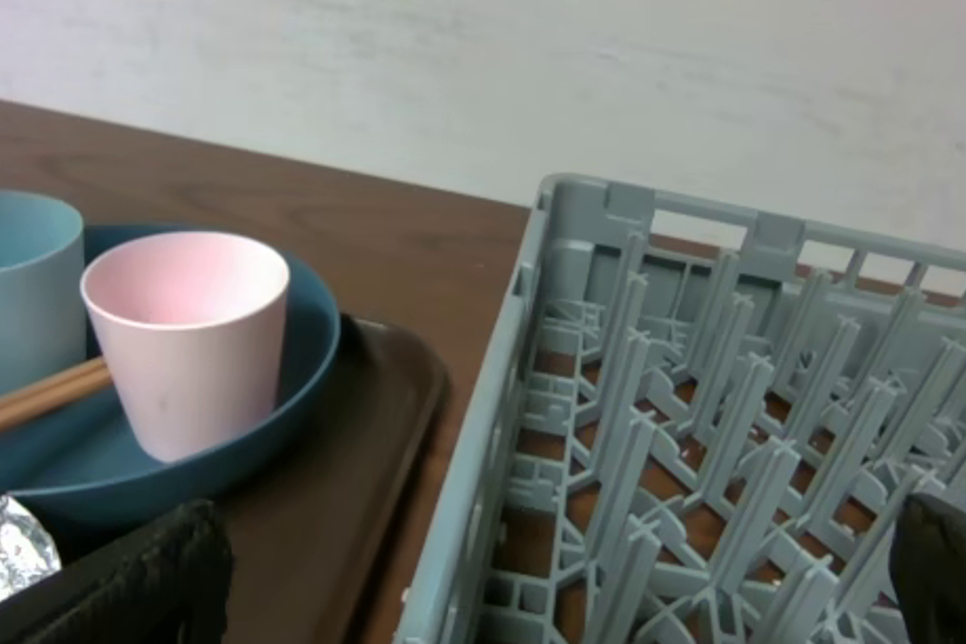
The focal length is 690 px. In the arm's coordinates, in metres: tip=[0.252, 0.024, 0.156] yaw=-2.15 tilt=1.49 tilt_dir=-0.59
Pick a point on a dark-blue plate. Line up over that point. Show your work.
Dark-blue plate: pixel (72, 466)
Spot straight below the gripper: below the image
Error right in the image ≈ -0.180 m
Error up in the image ≈ 0.149 m
Image right, in the arm's axes = (cos(yaw), sin(yaw)) = (cos(-2.15), sin(-2.15)) = (-0.547, -0.837)
Image up, in the arm's axes = (-sin(yaw), cos(yaw)) = (0.837, -0.547)
Move = error right × image right + error up × image up = -0.180 × (-0.547, -0.837) + 0.149 × (0.837, -0.547) = (0.223, 0.069) m
New position = tip + move = (0.252, 0.024) + (0.223, 0.069) = (0.475, 0.093) m
Distance to move = √(0.223² + 0.069²) = 0.233 m
Lined up to begin with (within 0.02 m)? 0.233 ≥ 0.02, so no
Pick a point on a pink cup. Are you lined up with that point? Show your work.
Pink cup: pixel (184, 289)
Spot straight below the gripper: below the image
Error right in the image ≈ -0.151 m
Error up in the image ≈ 0.201 m
Image right, in the arm's axes = (cos(yaw), sin(yaw)) = (cos(-2.15), sin(-2.15)) = (-0.547, -0.837)
Image up, in the arm's axes = (-sin(yaw), cos(yaw)) = (0.837, -0.547)
Move = error right × image right + error up × image up = -0.151 × (-0.547, -0.837) + 0.201 × (0.837, -0.547) = (0.251, 0.016) m
New position = tip + move = (0.252, 0.024) + (0.251, 0.016) = (0.503, 0.040) m
Distance to move = √(0.251² + 0.016²) = 0.252 m
Lined up (within 0.02 m)? 0.252 ≥ 0.02, so no
